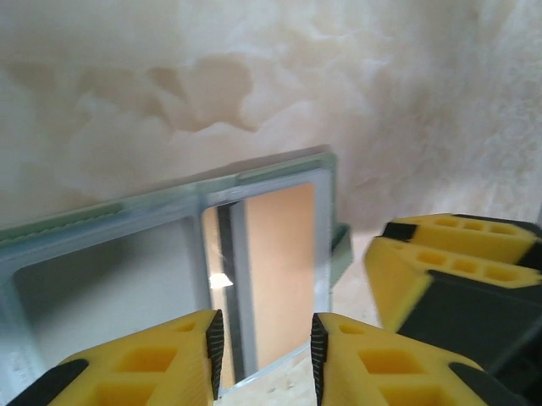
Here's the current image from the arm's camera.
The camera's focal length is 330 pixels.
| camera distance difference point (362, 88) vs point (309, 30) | 3.1 cm |
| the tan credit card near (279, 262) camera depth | 14.8 cm |
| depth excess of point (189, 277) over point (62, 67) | 3.2 cm |
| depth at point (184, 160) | 11.9 cm |
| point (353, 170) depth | 18.3 cm |
